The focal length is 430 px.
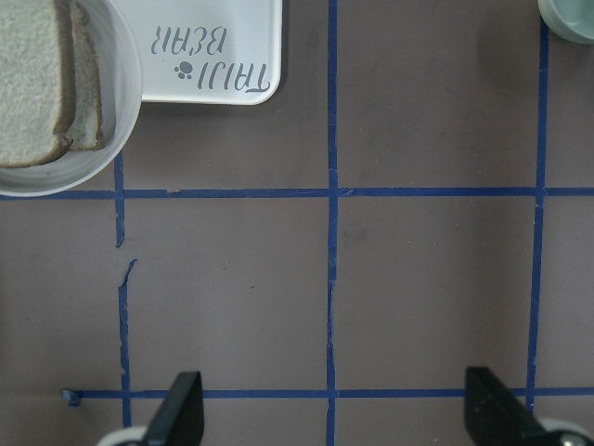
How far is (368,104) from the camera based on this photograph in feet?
1.60

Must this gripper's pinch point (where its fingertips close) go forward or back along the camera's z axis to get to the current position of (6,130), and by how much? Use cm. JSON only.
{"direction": "forward", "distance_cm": 17.9}

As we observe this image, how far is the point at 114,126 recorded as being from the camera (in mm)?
378

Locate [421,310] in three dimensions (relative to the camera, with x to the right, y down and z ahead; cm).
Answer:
(14.4, 10.3, 50.8)

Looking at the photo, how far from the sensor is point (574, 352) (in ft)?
1.68

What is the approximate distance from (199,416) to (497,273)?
449mm

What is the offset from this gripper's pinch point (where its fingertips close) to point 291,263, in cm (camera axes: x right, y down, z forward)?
(-2.0, -1.1, 34.3)

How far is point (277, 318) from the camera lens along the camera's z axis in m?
0.51

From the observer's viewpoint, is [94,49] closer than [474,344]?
Yes

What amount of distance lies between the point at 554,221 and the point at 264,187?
33.7cm

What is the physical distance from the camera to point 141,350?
0.51m

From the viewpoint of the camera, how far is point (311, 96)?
486mm

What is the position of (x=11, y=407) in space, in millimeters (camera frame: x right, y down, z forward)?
(-348, 223, 518)

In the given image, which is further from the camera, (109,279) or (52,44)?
(109,279)

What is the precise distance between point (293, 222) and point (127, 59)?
9.29 inches

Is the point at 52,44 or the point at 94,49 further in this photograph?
the point at 94,49

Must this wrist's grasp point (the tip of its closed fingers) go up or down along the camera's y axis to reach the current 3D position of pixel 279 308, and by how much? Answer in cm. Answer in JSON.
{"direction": "down", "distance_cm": 4.3}

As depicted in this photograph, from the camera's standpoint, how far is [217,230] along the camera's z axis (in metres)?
0.50

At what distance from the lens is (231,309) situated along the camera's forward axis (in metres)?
0.51

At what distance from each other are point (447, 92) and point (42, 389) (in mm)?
590

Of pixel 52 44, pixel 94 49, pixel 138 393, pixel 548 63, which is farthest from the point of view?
pixel 138 393

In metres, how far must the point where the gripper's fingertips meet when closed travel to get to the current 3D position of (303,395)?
0.39

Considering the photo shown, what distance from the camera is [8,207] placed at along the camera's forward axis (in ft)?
1.62

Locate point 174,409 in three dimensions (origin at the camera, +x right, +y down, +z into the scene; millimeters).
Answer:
(-35, 52, 120)

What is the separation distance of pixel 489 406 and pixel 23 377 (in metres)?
0.56

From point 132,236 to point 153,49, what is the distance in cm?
21.1

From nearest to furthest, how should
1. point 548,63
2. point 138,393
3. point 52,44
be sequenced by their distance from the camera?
1. point 52,44
2. point 548,63
3. point 138,393
